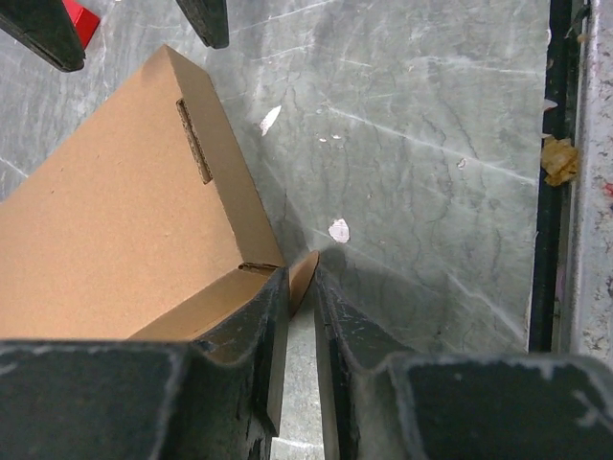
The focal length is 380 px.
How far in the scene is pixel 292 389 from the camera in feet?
0.515

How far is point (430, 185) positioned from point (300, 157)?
0.062 metres

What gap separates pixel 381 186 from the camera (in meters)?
0.155

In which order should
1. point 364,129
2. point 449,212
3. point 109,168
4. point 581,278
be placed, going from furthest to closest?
point 109,168
point 364,129
point 449,212
point 581,278

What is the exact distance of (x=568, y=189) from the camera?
0.419ft

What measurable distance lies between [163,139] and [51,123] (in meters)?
0.183

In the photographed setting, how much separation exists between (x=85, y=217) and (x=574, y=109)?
0.721ft

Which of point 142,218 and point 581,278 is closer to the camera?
point 581,278

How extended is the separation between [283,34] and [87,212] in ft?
0.452

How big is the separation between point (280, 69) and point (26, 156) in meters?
0.241

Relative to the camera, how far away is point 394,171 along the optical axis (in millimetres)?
154

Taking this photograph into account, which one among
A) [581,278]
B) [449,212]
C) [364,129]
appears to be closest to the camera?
[581,278]

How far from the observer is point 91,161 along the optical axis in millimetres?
199

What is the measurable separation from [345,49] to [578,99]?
98 millimetres

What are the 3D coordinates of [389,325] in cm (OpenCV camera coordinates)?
(3.2, 3.5, 14.3)

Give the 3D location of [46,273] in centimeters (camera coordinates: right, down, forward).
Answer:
(-14.0, 2.2, 20.0)

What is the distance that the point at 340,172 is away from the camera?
16.5 centimetres

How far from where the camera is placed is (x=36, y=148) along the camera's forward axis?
0.968 ft

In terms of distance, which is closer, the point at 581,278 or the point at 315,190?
the point at 581,278

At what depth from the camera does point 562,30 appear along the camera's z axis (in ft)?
0.448

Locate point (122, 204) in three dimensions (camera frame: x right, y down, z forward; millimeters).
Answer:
(-89, -14, 180)

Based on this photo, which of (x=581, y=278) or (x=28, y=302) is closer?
(x=581, y=278)

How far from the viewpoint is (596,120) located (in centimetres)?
12.4
